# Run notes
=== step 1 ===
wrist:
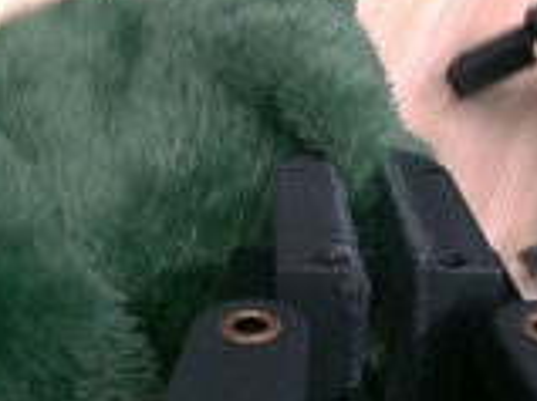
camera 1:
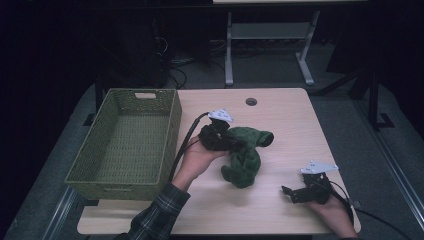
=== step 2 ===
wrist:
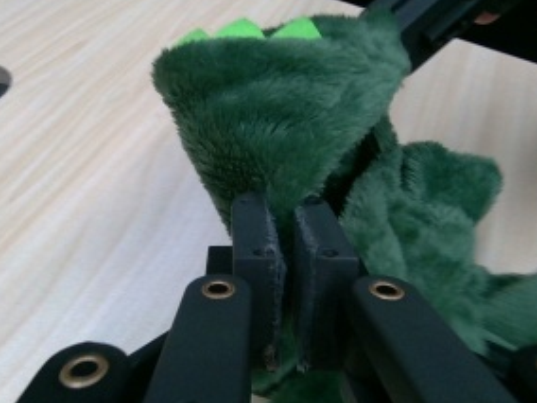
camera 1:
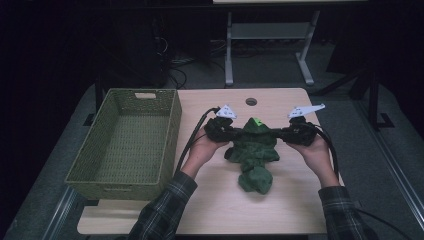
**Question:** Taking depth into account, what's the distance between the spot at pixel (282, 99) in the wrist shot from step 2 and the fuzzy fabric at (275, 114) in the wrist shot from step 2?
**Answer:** 0.4 centimeters

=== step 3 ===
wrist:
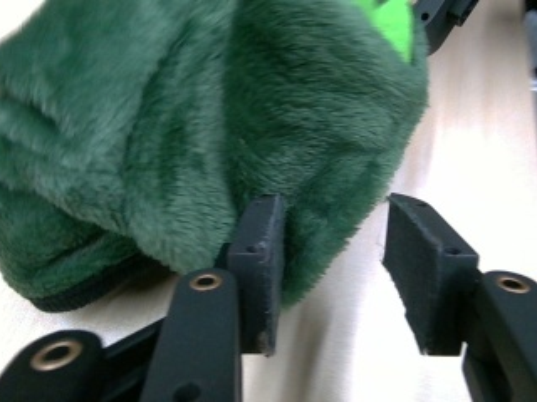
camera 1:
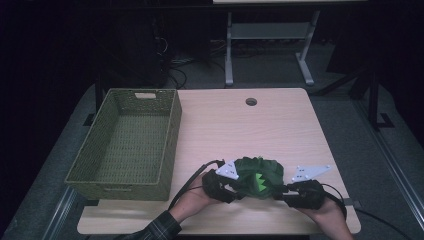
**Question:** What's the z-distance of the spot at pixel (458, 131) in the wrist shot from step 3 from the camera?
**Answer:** 18.3 centimeters

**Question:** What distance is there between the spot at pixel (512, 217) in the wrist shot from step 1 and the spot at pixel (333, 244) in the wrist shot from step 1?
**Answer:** 24.4 centimeters

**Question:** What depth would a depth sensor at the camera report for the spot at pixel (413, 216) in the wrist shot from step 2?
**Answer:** 11.8 centimeters

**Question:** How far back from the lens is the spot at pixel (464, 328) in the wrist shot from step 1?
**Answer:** 7.9 centimeters

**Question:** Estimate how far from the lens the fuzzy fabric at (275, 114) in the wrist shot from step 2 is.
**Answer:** 9.7 centimeters

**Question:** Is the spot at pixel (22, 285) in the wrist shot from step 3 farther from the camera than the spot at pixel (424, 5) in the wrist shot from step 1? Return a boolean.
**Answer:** false

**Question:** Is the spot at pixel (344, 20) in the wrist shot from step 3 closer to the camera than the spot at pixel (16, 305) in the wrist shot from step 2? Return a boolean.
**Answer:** true

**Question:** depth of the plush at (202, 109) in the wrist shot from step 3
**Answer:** 11.1 centimeters

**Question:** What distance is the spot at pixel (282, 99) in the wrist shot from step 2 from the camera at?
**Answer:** 9.6 centimeters

